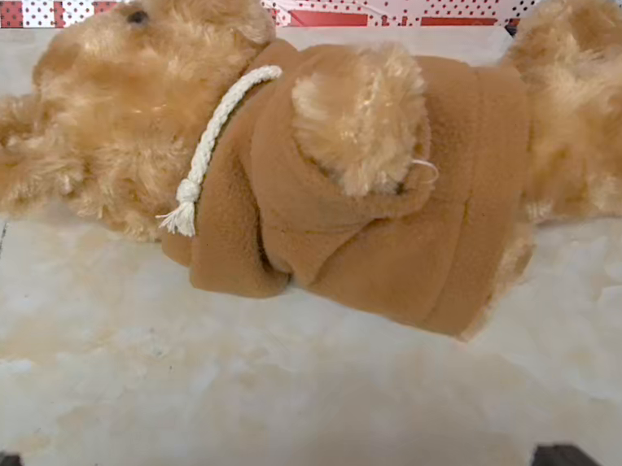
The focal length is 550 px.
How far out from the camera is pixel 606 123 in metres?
0.202

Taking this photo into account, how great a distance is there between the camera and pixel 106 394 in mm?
223

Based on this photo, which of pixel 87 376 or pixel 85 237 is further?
pixel 85 237

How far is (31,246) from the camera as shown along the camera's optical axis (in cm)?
27.1

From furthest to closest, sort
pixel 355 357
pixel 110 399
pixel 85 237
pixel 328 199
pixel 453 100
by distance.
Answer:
pixel 85 237
pixel 355 357
pixel 110 399
pixel 453 100
pixel 328 199

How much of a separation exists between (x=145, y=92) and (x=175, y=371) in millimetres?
110

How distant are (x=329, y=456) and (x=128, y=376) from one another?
0.087m

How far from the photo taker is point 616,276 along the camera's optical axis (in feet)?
0.970

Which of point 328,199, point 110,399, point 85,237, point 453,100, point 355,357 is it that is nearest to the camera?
point 328,199

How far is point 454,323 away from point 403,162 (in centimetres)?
10.3

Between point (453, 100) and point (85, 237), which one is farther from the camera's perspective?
point (85, 237)

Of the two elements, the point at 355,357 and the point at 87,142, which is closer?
the point at 87,142

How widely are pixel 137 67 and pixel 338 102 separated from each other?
0.356ft

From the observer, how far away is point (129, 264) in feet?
0.884

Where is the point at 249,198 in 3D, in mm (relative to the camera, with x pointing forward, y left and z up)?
(210, 24, 13)

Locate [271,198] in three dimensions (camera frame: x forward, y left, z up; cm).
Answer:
(18.8, 1.4, 1.2)

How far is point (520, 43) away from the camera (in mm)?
285

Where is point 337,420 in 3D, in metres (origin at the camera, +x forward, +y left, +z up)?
(0.228, -0.010, -0.069)

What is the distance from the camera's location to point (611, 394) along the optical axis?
0.249 metres

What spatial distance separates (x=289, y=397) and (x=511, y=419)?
0.090 m

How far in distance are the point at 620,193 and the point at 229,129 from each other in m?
0.146

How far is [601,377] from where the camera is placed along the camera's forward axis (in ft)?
0.835

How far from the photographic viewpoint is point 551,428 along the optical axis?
235 millimetres
